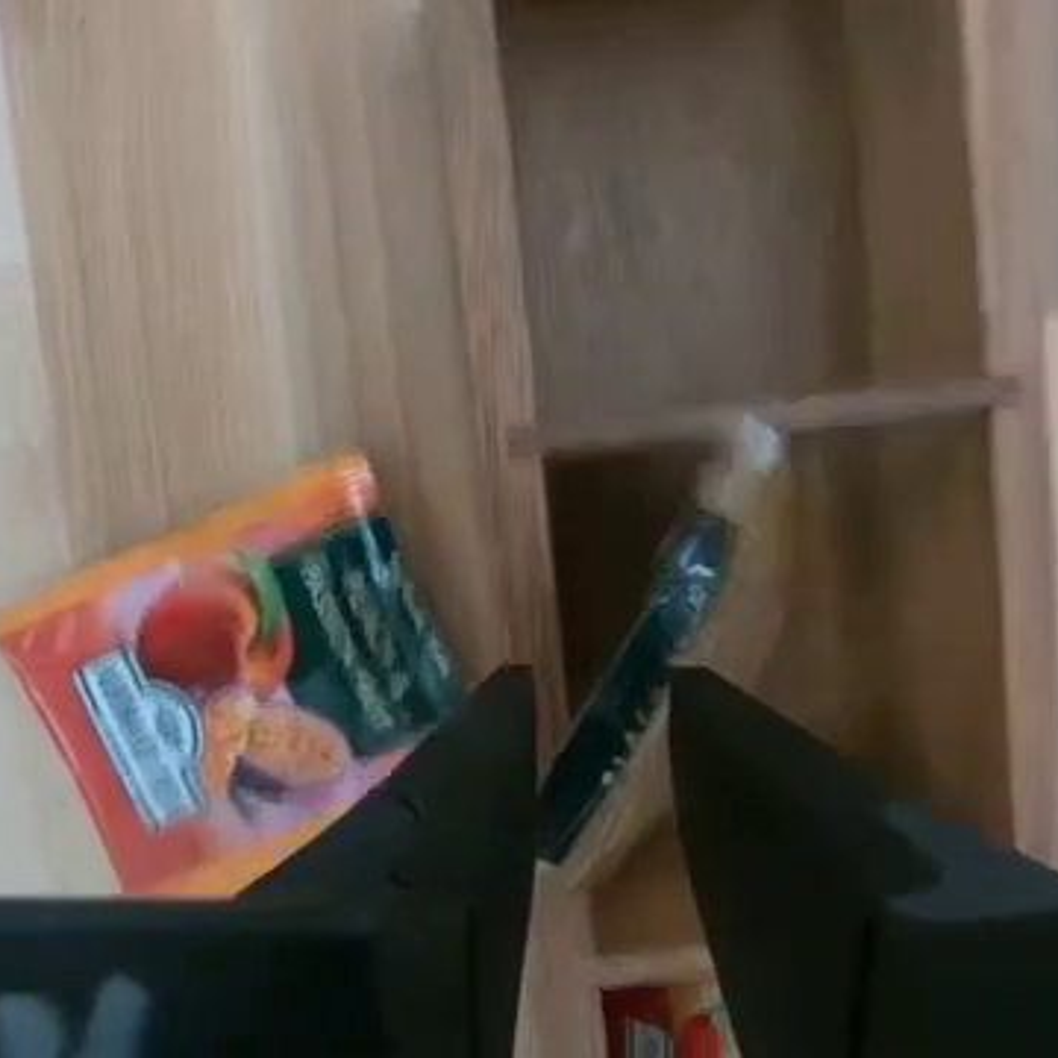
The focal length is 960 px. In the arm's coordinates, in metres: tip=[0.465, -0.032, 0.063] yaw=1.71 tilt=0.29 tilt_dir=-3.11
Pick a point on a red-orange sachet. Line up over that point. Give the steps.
Red-orange sachet: pixel (230, 683)
Where the gripper would land: (602, 698)
Error right in the image ≈ -0.059 m
Error up in the image ≈ -0.013 m
Image right, in the arm's axes = (cos(yaw), sin(yaw)) = (cos(1.71), sin(1.71)) = (-0.139, 0.990)
Image up, in the arm's axes = (-sin(yaw), cos(yaw)) = (-0.990, -0.139)
Move = error right × image right + error up × image up = -0.059 × (-0.139, 0.990) + (-0.013) × (-0.990, -0.139) = (0.021, -0.057) m
New position = tip + move = (0.465, -0.032) + (0.021, -0.057) = (0.486, -0.089) m
Distance to move = √(0.021² + (-0.057)²) = 0.061 m
Lined up before moving (within 0.02 m)? 0.061 ≥ 0.02, so no
